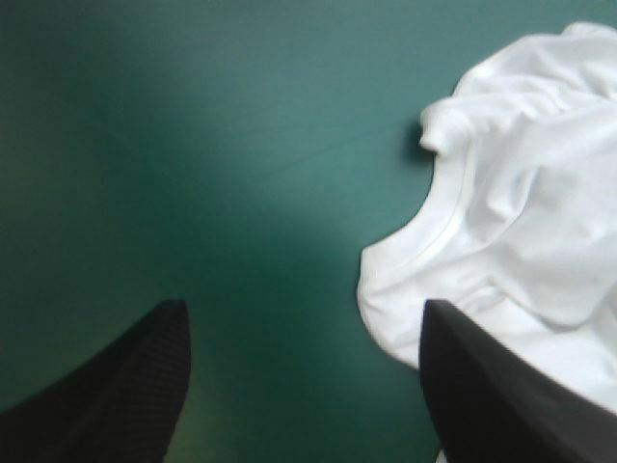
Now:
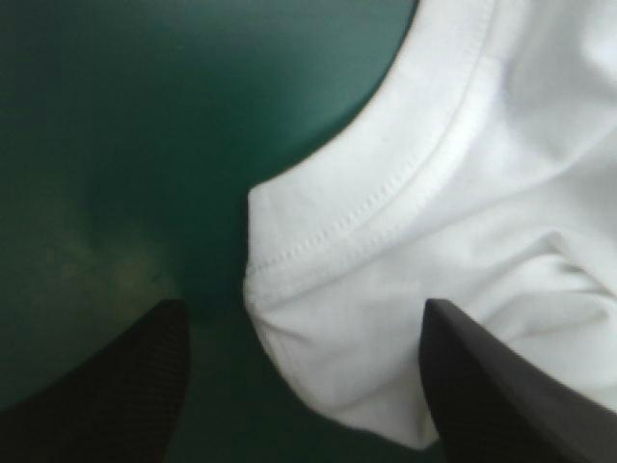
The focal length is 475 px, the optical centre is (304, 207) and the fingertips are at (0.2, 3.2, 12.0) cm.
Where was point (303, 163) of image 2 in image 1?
[384, 239]
